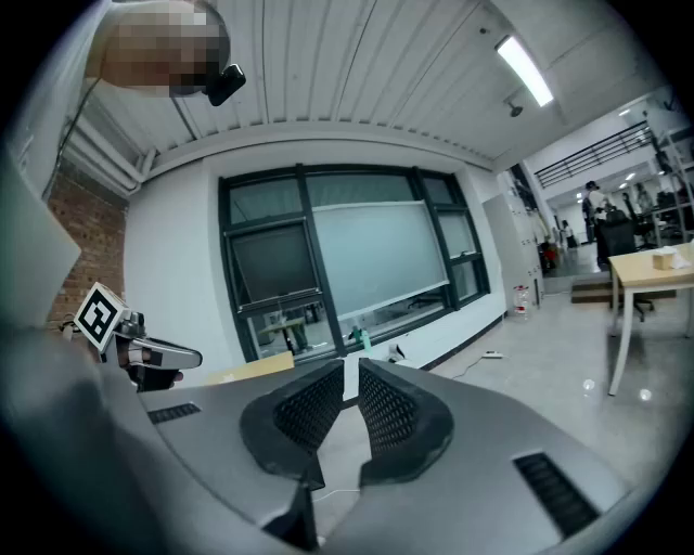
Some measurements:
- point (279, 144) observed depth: 48.3 in
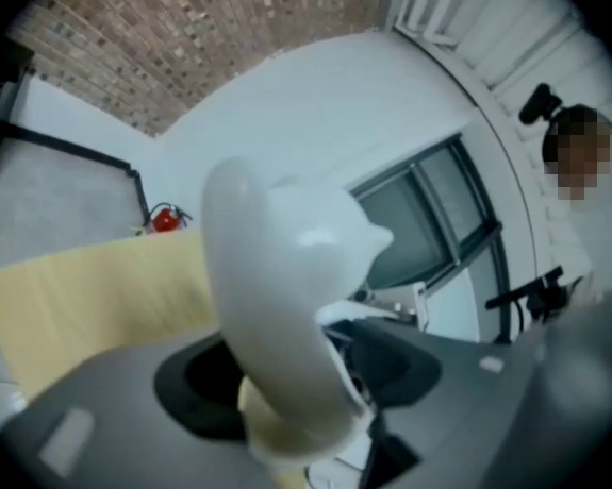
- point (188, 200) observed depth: 33.2 in
